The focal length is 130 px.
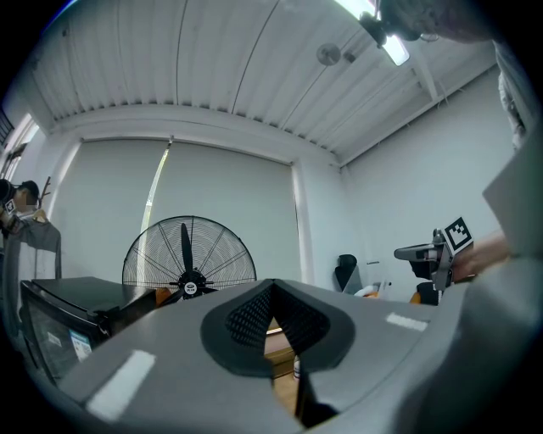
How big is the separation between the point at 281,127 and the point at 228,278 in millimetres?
1952

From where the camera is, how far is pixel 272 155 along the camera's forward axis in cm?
177.8

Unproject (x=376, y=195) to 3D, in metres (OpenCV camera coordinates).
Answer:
(1.599, -0.317, 1.636)

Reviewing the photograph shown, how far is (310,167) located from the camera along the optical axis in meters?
1.824

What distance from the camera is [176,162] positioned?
1215 mm

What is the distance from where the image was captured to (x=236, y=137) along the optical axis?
146.0cm

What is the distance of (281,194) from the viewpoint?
169.9 centimetres

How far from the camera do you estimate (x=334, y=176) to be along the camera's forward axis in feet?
6.759

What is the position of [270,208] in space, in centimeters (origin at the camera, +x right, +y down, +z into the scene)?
(-2.5, -8.7, 156.5)

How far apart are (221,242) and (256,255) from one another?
0.683 meters

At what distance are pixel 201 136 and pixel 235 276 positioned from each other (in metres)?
1.645

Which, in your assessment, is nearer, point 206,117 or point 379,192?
point 206,117

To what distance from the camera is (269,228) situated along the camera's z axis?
1.486 metres

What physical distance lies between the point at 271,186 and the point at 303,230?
2.370ft

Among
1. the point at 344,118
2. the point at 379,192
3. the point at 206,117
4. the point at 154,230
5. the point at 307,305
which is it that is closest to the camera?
the point at 307,305

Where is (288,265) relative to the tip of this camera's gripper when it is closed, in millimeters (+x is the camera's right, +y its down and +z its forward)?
(190, 540, 1343)

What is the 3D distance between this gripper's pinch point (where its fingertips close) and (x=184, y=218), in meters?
0.722

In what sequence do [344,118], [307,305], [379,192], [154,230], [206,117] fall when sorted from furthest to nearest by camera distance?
[379,192], [344,118], [206,117], [154,230], [307,305]

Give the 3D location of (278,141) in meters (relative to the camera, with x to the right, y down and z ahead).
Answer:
(0.090, -1.036, 1.615)

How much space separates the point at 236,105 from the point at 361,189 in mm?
2235

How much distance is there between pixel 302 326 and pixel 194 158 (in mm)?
1755

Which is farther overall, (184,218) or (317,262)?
(317,262)

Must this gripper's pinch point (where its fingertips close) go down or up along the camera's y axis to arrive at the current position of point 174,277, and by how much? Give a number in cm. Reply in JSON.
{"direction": "down", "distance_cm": 27.6}

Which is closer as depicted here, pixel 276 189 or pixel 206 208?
pixel 206 208

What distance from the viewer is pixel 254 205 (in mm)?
1489

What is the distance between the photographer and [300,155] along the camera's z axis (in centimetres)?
183.1

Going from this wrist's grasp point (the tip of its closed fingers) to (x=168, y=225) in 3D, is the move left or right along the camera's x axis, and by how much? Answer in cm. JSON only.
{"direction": "left", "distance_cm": 56.8}
